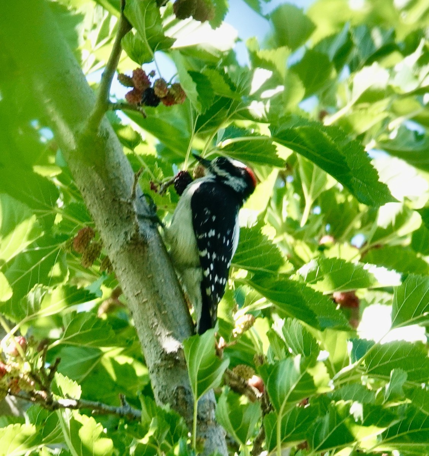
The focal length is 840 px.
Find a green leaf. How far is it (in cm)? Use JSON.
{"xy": [335, 157], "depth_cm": 57.0}
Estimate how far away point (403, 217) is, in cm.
82.9
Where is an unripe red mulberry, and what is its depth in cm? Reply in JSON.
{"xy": [83, 239], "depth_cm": 63.0}
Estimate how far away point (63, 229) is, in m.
0.670
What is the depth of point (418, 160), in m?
0.875
